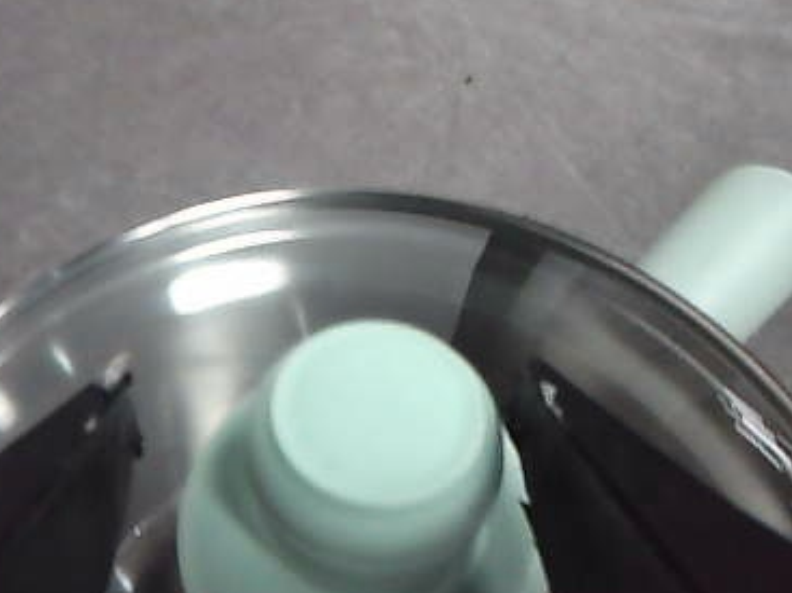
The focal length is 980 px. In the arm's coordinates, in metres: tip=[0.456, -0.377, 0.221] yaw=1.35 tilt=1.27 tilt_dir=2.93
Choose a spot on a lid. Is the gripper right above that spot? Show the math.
Lid: at (210, 290)
Where the gripper would land: (336, 395)
Gap right in the image ≈ -0.026 m
Gap up in the image ≈ 0.061 m
Image right, in the arm's axes = (cos(yaw), sin(yaw)) = (cos(1.35), sin(1.35)) = (0.219, 0.976)
Image up, in the arm's axes = (-sin(yaw), cos(yaw)) = (-0.976, 0.219)
Move = gap right * image right + gap up * image up = -0.026 * (0.219, 0.976) + 0.061 * (-0.976, 0.219) = (-0.065, -0.012) m
Target = tip + move = (0.456, -0.377) + (-0.065, -0.012) = (0.391, -0.389) m
Distance to move = sqrt((-0.065)^2 + (-0.012)^2) = 0.066 m
Lined up (within 0.02 m)? 0.066 >= 0.02, so no
